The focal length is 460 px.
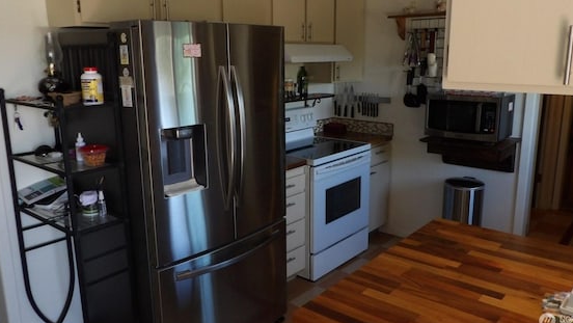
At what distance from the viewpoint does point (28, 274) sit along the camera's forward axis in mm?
2513

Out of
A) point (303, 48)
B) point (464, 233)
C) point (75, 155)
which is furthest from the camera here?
point (303, 48)

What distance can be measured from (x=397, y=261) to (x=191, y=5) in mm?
1837

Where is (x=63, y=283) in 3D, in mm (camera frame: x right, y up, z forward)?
(-1290, -703, 2696)

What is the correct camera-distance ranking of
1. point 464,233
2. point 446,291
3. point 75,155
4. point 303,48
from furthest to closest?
point 303,48
point 75,155
point 464,233
point 446,291

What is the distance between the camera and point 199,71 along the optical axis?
216cm

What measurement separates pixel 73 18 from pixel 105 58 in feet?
0.87

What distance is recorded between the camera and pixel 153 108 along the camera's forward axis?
2.04 m

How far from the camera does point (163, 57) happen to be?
2.03 meters

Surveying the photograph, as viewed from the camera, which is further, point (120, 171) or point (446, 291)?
point (120, 171)

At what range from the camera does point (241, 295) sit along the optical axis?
259 cm

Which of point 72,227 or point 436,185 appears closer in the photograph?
point 72,227

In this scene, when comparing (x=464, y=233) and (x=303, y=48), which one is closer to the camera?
(x=464, y=233)

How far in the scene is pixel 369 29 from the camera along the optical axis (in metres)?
4.06

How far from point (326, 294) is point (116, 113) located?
51.7 inches

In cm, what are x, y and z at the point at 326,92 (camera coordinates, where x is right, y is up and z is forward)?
(37, 64, 427)

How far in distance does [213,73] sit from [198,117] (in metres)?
0.23

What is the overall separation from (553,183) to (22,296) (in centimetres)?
501

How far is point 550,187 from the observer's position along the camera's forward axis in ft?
16.5

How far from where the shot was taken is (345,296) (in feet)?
4.64

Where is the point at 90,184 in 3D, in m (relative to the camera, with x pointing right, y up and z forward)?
(-1.03, -0.12, 2.44)

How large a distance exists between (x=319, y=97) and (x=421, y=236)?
6.92ft

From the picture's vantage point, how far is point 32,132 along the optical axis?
2441 millimetres
